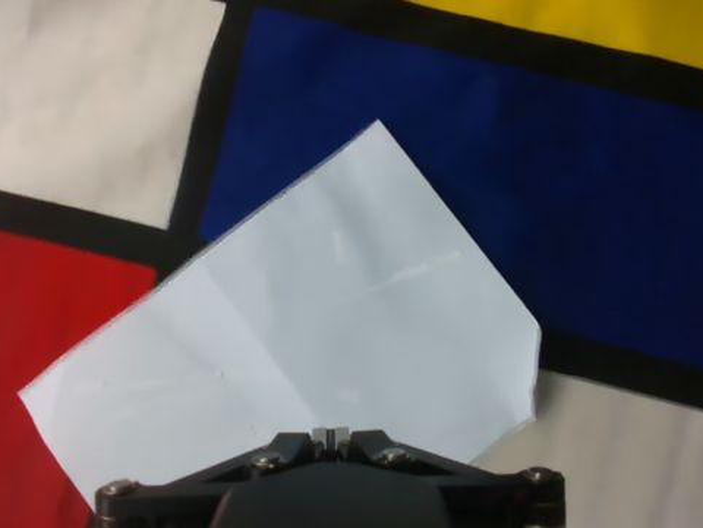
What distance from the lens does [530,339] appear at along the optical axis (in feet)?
1.36

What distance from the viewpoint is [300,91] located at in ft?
1.41

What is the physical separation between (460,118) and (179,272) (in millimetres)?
207

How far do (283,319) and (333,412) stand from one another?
67 mm

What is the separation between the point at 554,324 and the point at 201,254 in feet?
0.75

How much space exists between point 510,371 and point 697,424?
0.12m

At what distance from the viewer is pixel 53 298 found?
43.0 centimetres

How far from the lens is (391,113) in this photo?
16.79 inches

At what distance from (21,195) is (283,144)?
6.93 inches

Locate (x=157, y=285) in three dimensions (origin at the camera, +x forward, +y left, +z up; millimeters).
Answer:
(428, 126, -14)

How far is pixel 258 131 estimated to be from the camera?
430 millimetres

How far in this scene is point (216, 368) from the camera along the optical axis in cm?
42.3

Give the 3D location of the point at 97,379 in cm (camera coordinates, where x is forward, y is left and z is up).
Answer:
(42.6, 16.4, -7.4)

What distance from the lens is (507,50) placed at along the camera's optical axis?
0.42 meters

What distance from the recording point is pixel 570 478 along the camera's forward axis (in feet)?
1.36

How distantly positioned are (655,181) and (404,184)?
0.512 ft

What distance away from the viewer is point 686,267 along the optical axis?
41.5 centimetres

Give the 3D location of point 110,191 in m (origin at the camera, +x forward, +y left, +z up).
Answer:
(0.432, 0.158, 0.047)
